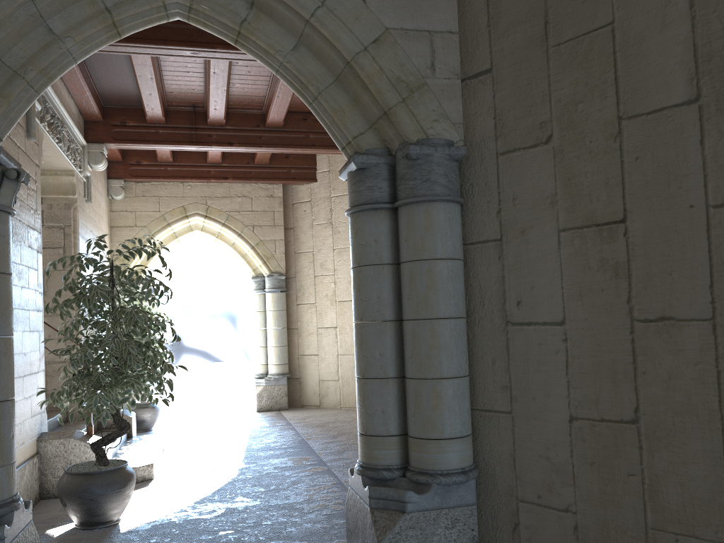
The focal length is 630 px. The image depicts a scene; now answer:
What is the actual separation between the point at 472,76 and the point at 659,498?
5.68 feet

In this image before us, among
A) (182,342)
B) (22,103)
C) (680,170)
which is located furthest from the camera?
(182,342)

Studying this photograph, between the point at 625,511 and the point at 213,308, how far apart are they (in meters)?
8.28

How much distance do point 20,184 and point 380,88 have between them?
1417 mm

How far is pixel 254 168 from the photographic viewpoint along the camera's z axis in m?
7.98

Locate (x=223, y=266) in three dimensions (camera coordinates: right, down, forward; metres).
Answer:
(-2.16, -0.54, 9.80)

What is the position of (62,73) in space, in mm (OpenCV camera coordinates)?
(-1145, -870, 2395)

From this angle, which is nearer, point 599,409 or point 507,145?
point 599,409

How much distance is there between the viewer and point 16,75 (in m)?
2.28

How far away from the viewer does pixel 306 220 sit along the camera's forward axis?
325 inches

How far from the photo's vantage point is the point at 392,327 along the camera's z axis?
2.55 m

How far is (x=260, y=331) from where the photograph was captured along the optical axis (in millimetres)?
8173

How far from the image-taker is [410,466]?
2489 mm

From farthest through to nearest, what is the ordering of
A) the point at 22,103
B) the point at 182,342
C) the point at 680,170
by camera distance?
the point at 182,342, the point at 22,103, the point at 680,170

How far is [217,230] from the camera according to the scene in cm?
808

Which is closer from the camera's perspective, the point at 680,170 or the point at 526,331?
the point at 680,170

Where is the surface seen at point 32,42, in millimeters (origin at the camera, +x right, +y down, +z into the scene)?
(-1207, -946, 2297)

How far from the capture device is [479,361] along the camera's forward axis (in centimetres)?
255

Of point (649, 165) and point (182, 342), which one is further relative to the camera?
point (182, 342)

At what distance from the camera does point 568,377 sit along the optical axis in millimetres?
2262

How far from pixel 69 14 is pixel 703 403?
8.45ft

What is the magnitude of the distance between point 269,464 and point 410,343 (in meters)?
2.74

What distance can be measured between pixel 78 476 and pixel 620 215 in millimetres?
2953
